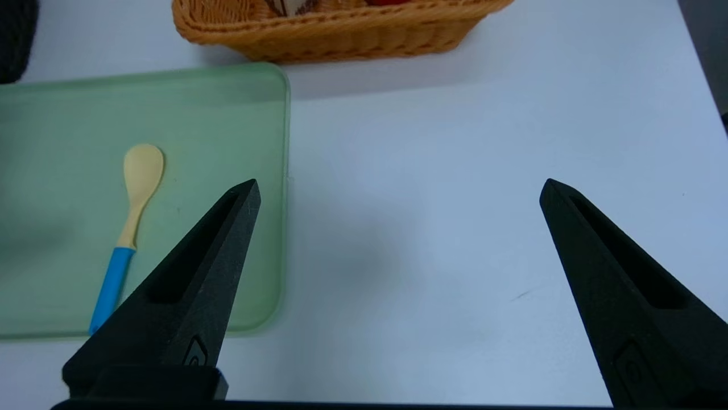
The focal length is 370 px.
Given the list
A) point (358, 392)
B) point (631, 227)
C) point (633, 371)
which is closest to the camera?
point (633, 371)

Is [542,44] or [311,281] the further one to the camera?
[542,44]

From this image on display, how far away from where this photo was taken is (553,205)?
0.359ft

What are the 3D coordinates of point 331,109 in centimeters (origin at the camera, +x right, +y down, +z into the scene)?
(-3.6, -10.0, 37.4)

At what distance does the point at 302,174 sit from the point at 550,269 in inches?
9.29

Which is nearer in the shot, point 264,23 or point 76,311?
point 264,23

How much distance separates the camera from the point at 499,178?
1.108ft

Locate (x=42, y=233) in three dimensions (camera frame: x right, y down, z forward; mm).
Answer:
(-315, 26, 354)

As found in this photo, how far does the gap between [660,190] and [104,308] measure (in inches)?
19.34

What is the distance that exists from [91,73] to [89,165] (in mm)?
117

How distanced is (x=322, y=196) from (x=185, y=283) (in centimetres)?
26.4

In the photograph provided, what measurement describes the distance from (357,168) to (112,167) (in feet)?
0.815

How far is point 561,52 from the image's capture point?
374 mm

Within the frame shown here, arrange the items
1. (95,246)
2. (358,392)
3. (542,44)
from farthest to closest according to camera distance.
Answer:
(542,44) → (95,246) → (358,392)

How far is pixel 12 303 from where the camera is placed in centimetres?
33.6

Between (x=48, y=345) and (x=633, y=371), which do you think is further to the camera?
(x=48, y=345)

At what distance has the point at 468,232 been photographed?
0.325 m

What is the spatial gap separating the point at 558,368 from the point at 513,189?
0.493 feet

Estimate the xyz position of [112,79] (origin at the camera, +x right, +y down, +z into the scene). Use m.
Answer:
(-0.276, -0.139, 0.396)

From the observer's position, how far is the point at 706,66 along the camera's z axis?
37.3 centimetres

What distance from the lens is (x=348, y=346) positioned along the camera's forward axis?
305 millimetres

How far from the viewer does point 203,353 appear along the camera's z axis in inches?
3.09

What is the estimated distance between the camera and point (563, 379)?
0.934 ft
